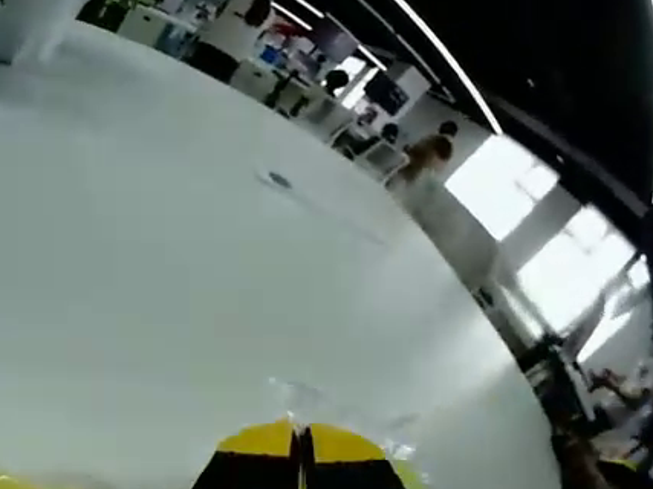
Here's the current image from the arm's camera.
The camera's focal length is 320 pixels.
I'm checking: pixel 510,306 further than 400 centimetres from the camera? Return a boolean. False
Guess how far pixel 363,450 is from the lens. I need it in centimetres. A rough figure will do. About 8 centimetres.
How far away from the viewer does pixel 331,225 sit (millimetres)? About 474 millimetres.
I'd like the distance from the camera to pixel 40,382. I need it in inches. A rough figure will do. About 3 inches.
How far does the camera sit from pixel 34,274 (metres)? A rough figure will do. About 0.12 metres.
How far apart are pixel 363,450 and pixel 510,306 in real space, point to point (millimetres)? About 2254 millimetres.
